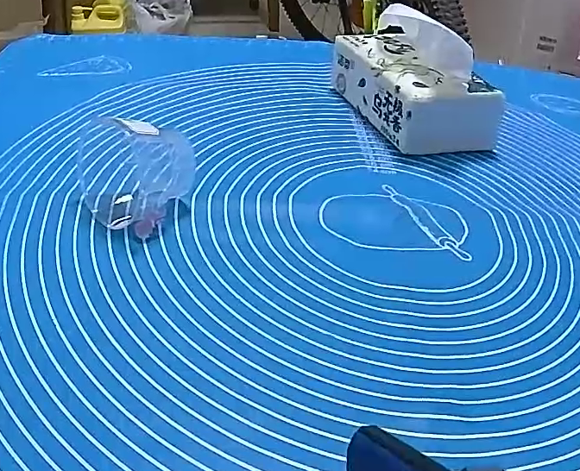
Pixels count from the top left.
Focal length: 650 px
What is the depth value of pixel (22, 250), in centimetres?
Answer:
33.6 centimetres
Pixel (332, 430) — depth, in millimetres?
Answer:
262 millimetres
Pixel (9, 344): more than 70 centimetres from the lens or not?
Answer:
nope
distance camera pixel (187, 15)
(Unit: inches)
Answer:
75.6 inches
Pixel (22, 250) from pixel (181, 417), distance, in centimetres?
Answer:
14.7 centimetres
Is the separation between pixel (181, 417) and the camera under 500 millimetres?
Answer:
yep
